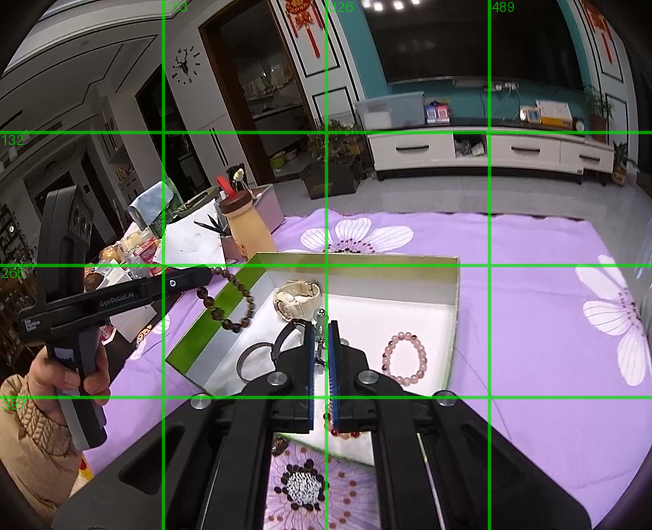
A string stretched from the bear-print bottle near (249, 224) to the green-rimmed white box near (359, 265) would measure 23.3cm.
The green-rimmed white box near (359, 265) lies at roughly 29.4cm from the camera.
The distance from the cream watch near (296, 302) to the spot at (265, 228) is 20.3cm.
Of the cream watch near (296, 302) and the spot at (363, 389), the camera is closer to the spot at (363, 389).
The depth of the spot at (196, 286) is 19.8cm.
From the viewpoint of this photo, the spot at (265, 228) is 45.8cm away.
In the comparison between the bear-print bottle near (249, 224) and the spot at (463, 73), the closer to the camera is the bear-print bottle near (249, 224).
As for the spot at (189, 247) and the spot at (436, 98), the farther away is the spot at (436, 98).
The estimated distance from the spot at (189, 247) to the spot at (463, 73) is 197.7cm.
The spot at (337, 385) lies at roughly 7.7cm from the camera.
